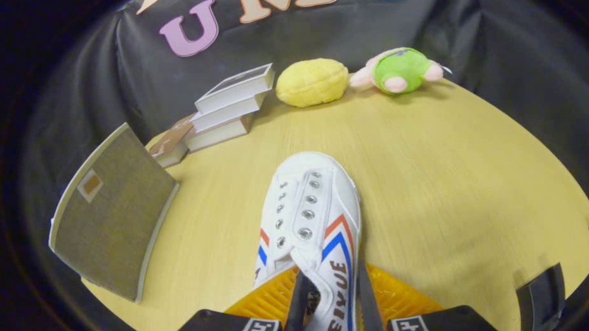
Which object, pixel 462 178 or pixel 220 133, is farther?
pixel 220 133

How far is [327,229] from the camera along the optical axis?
14.0cm

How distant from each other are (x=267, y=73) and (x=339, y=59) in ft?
1.451

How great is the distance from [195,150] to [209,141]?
52 mm

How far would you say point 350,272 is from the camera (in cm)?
11.8

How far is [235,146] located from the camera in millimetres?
424

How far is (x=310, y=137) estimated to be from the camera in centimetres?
35.8

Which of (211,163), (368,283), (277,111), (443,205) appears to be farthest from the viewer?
(277,111)

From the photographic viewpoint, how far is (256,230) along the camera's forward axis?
8.91 inches

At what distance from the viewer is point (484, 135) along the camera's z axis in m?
0.223

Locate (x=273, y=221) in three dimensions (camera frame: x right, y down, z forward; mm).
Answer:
(-18, 51, 163)

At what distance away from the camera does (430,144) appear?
245 millimetres

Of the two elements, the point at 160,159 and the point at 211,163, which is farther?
the point at 160,159

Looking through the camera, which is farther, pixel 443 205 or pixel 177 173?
pixel 177 173

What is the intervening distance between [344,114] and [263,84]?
193mm

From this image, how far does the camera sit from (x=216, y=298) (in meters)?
0.162

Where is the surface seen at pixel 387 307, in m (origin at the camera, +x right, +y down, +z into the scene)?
(0.042, 0.080, 0.072)

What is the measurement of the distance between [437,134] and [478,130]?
82 mm

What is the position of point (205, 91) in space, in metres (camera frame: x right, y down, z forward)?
(-0.440, -0.411, 0.885)

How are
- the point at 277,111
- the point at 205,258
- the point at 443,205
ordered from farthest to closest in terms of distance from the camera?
the point at 277,111 → the point at 205,258 → the point at 443,205

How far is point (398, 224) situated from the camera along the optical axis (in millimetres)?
171

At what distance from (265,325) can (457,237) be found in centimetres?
17.6

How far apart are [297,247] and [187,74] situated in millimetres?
1054
